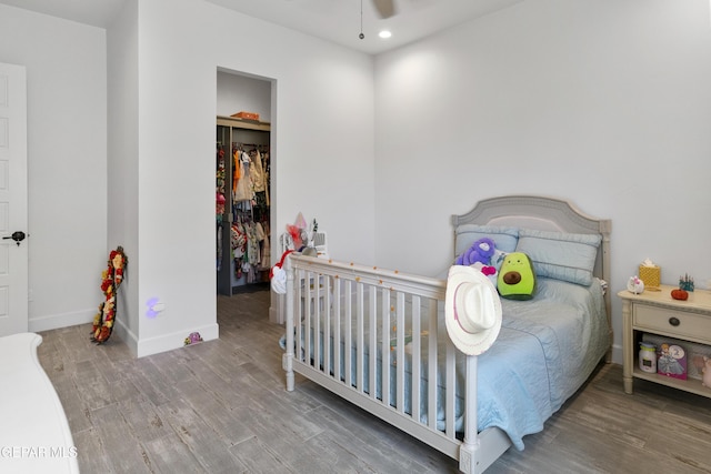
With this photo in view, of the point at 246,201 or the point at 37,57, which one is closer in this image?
the point at 37,57

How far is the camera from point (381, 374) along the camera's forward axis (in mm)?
2014

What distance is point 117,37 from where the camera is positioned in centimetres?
354

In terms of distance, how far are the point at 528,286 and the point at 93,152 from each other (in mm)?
4096

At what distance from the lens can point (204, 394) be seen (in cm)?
249

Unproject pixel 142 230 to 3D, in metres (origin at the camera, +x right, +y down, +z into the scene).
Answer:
(-1.66, -0.05, 3.08)

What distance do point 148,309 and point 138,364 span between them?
1.39ft

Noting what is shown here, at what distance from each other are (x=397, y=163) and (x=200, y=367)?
285cm

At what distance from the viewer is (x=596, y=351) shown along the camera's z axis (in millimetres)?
2617

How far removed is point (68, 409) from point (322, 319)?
61.6 inches

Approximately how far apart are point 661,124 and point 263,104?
171 inches

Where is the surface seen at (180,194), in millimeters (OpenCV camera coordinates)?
(-1440, -347, 3250)

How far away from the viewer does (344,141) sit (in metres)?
4.40

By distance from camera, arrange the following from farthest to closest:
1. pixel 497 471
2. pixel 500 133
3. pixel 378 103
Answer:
pixel 378 103 → pixel 500 133 → pixel 497 471

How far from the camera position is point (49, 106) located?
11.9ft

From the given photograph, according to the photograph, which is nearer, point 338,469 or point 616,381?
point 338,469

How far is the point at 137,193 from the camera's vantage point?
306cm

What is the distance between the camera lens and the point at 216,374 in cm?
278

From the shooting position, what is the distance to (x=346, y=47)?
434 centimetres

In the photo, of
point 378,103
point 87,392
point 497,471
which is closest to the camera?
point 497,471

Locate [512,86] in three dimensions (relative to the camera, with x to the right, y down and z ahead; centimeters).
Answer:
(137, -132, 344)

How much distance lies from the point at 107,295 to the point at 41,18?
8.43ft

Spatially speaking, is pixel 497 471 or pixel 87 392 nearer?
pixel 497 471
